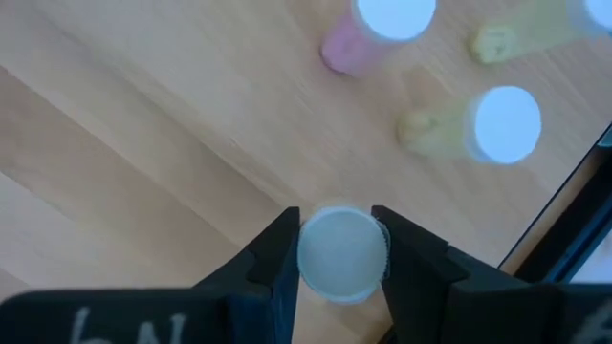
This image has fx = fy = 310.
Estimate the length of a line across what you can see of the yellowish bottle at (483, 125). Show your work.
True size ≈ 6.4 cm
Endpoints: (398, 125), (541, 125)
Size in pixels = 541 - 398 = 143 px
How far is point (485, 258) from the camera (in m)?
0.180
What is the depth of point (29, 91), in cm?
17.4
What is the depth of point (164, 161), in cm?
19.0
